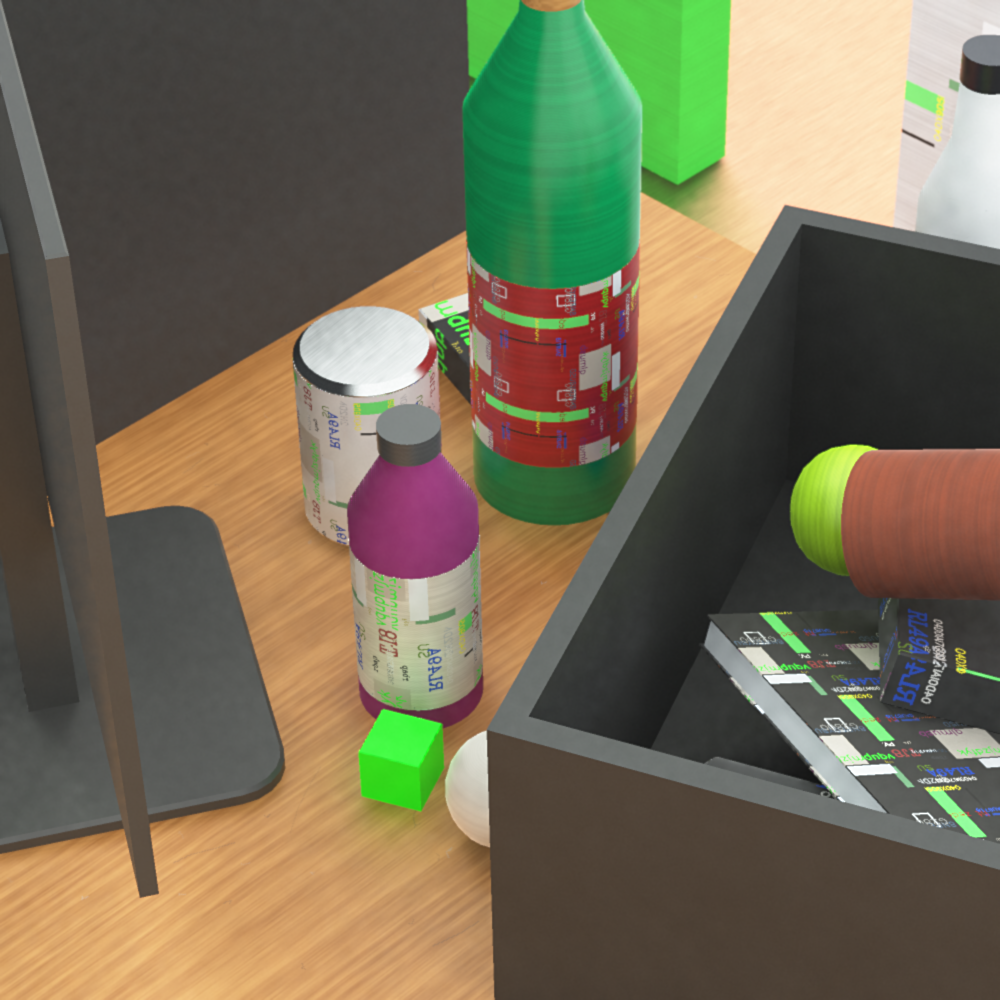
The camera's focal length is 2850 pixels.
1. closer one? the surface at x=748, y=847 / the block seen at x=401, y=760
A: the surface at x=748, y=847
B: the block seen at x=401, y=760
A
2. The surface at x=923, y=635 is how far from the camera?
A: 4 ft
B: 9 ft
A
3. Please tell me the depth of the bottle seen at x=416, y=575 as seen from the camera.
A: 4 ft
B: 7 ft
A
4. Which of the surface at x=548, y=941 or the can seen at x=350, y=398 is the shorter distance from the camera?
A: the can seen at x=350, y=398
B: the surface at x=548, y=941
B
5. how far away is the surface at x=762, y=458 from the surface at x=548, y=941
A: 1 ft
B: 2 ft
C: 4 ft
A
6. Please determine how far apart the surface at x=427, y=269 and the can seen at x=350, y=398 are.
1 ft.
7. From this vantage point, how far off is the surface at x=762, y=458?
5 ft.
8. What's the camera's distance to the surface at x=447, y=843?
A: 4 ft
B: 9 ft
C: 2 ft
A
